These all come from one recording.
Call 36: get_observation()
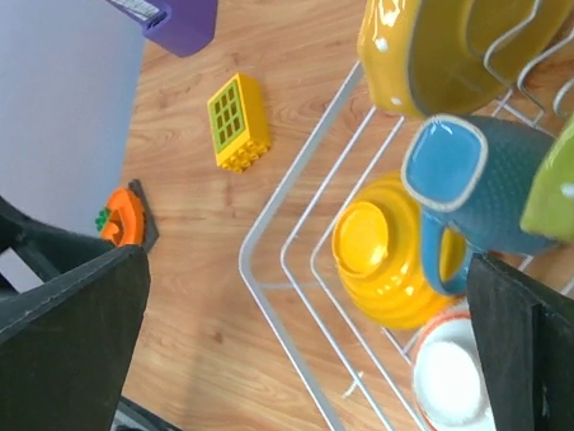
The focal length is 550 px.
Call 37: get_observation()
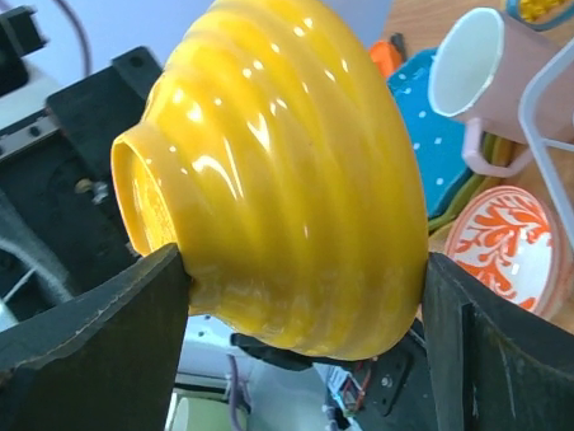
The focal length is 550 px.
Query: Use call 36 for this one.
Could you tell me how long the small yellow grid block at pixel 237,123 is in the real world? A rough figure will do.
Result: 11 cm
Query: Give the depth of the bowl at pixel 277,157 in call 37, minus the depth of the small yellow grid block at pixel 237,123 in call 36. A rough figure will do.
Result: -49 cm
